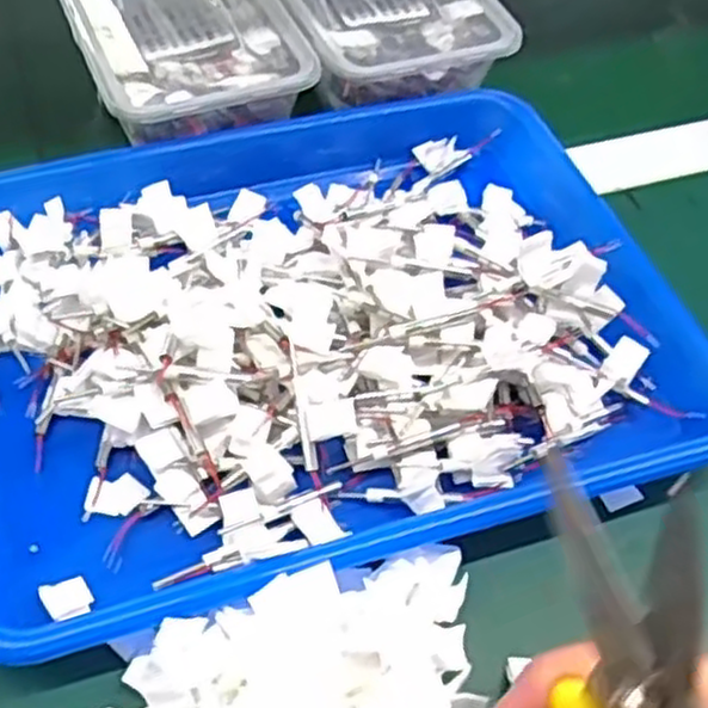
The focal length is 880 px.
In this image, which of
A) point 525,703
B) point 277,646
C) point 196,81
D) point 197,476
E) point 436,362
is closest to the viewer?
point 525,703

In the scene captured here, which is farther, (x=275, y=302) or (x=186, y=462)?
(x=275, y=302)

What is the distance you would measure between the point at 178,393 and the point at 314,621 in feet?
0.352

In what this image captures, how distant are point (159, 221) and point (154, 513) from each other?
0.148 meters

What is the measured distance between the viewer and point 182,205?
42.3cm

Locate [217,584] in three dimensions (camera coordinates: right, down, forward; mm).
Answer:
(-49, 84, 313)

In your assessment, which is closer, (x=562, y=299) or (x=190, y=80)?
(x=562, y=299)

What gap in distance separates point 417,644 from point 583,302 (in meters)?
0.174

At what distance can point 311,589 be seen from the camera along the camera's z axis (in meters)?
0.311

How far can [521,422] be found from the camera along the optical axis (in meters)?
0.379

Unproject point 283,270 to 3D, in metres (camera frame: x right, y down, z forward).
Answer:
(-0.033, -0.039, 0.410)

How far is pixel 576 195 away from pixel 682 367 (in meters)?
0.111

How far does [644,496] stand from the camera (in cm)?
38.2

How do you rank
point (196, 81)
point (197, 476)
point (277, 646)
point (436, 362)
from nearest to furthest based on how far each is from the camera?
point (277, 646) → point (197, 476) → point (436, 362) → point (196, 81)

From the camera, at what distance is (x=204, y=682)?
0.972ft

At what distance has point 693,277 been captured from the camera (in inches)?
18.43

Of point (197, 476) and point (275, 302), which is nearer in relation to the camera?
point (197, 476)

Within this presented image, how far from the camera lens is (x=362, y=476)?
36.6 cm

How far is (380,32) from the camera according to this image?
0.500 m

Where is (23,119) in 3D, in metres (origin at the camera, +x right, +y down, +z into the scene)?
(-0.196, -0.139, 0.512)

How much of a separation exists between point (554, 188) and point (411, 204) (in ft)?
0.275

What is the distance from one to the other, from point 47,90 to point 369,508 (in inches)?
13.26

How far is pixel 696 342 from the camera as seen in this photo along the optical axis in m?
0.405
